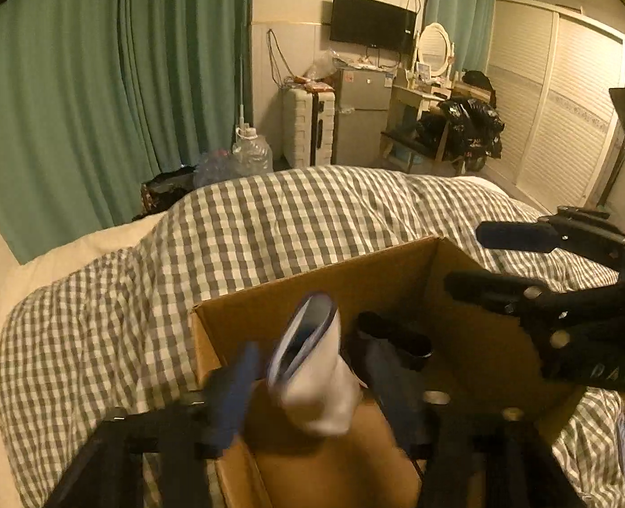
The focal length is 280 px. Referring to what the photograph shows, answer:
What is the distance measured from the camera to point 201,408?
6.9cm

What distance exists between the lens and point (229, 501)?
74 millimetres

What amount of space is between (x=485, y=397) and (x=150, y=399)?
298 mm

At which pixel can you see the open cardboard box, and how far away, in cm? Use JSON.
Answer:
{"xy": [305, 284], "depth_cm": 19.3}

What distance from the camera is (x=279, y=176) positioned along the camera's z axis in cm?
34.4

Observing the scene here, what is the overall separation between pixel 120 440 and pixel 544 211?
276.1 cm

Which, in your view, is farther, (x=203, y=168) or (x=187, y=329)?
(x=203, y=168)

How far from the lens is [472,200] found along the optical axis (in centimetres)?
44.0

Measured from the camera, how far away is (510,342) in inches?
6.60

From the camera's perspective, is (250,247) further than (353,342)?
Yes

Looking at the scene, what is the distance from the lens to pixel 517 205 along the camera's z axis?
478 millimetres

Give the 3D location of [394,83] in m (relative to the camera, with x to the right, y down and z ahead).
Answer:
(0.661, -1.406, 1.891)

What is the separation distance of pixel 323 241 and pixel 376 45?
217.6 cm

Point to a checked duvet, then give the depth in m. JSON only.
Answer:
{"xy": [279, 219], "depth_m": 0.310}

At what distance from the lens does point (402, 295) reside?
0.25 metres

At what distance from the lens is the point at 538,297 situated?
0.279 feet

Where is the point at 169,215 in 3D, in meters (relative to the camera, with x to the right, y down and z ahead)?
(-0.174, -0.049, 0.307)

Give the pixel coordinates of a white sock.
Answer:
(312, 372)

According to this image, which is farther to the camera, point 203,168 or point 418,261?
point 203,168

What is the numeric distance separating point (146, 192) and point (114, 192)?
1.337 ft
